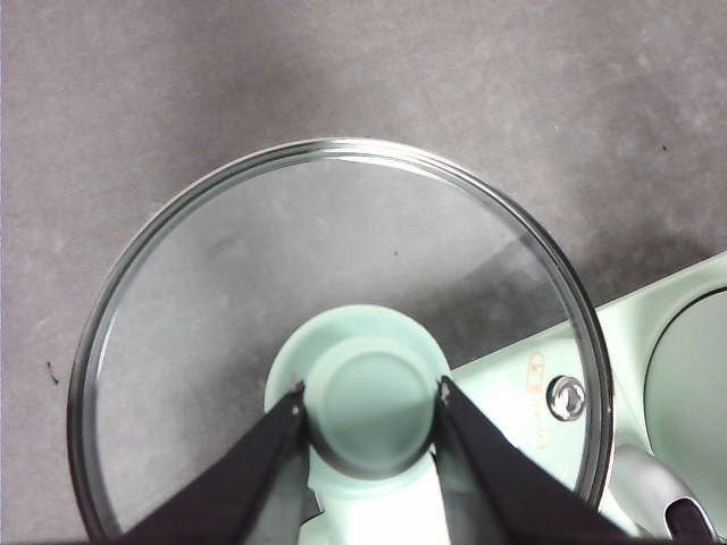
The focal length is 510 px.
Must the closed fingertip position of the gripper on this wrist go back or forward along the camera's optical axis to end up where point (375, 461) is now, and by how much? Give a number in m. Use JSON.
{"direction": "back", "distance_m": 0.019}

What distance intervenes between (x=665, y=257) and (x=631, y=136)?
0.10 m

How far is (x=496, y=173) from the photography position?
1.243 ft

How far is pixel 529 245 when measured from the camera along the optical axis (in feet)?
0.54

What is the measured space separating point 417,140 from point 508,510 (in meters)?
0.33

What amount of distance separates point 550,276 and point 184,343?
0.838ft

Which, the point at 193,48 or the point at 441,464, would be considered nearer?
the point at 441,464

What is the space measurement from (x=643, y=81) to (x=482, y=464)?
415mm

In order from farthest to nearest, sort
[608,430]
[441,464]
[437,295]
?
1. [437,295]
2. [608,430]
3. [441,464]

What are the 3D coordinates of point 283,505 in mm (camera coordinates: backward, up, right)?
(-91, -41, -16)

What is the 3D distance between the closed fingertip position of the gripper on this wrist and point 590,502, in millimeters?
77

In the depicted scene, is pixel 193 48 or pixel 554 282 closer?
pixel 554 282

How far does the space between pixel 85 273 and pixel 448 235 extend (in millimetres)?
245

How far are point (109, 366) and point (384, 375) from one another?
0.28 metres

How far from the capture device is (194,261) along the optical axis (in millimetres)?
345

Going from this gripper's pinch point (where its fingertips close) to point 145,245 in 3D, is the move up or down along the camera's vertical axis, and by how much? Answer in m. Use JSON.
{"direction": "up", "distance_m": 0.037}

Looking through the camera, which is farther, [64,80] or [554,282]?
[64,80]

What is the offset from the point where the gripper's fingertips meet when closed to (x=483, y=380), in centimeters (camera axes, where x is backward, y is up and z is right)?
(-13.2, -2.4, 5.4)

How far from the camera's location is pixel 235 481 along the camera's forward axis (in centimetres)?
8.0

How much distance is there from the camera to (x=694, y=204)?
1.275 feet

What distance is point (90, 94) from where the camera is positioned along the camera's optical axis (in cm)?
36.2

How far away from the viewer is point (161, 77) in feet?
1.21

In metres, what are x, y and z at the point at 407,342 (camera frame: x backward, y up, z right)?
(-0.114, -0.015, 0.008)

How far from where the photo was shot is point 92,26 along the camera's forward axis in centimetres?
37.0

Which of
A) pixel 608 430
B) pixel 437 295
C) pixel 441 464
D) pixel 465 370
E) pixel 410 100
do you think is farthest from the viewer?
pixel 410 100

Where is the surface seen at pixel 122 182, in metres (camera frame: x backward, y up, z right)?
(-0.353, 0.062, -0.170)

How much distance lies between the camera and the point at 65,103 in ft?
1.18
